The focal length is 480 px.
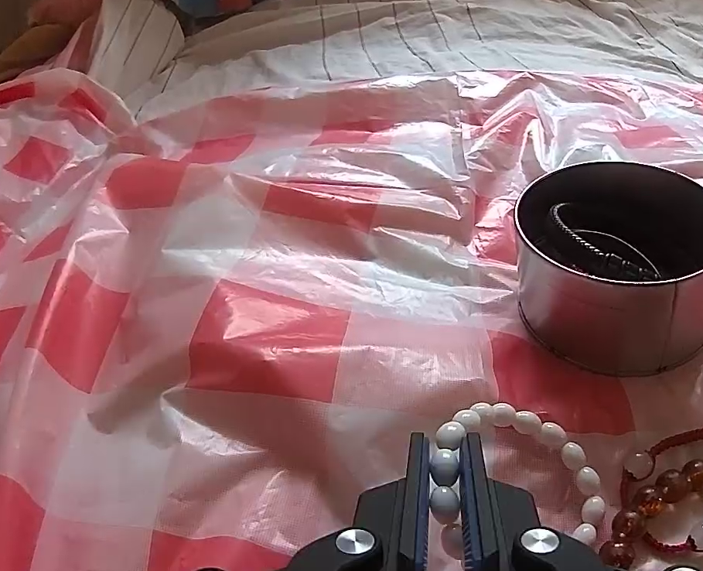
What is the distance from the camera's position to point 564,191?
0.210m

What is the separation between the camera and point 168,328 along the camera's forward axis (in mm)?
183

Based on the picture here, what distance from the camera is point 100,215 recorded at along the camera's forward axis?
0.240 metres

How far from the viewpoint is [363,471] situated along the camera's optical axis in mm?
141

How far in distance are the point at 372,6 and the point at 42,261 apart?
2.013 ft

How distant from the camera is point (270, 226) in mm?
230

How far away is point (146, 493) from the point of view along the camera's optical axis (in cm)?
14.0

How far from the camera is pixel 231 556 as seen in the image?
0.123 m

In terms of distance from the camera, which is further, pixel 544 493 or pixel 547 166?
pixel 547 166

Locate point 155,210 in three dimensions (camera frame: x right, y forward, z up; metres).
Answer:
(-0.109, 0.245, 0.042)

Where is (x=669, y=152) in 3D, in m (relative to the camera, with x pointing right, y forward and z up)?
(0.213, 0.267, 0.098)

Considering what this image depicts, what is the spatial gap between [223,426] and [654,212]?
0.699 ft

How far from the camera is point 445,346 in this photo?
178 millimetres

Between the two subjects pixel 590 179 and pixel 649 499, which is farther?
pixel 590 179

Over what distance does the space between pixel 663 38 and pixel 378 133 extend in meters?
0.559

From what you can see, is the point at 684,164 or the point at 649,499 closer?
the point at 649,499

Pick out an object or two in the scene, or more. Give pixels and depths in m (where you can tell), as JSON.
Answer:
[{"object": "white bead bracelet", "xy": [549, 432]}, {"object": "round metal tin", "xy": [619, 320], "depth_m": 0.152}, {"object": "crinkled red-and-white checked plastic sheet", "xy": [209, 328], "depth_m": 0.176}]

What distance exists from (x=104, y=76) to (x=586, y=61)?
60.2 cm
